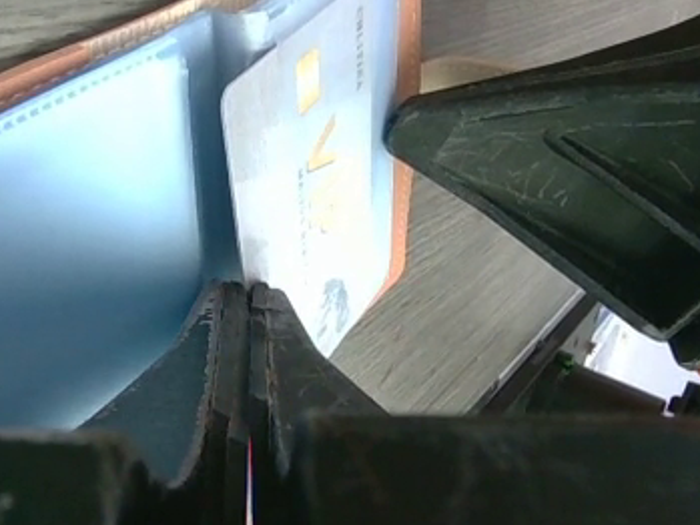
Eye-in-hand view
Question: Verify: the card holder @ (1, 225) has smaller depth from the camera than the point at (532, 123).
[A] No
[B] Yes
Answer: [B]

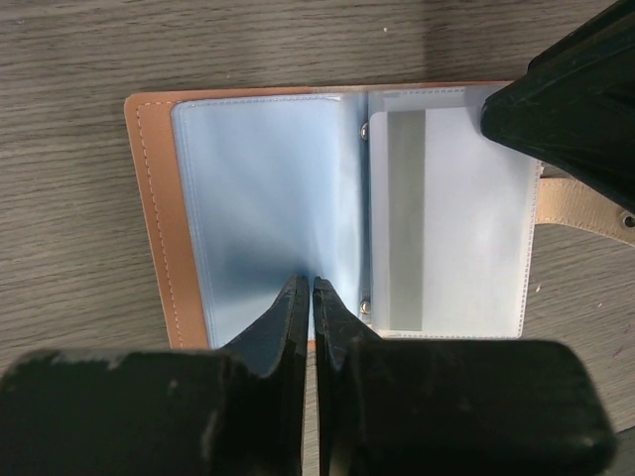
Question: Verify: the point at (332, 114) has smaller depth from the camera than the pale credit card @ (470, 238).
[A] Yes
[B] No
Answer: [A]

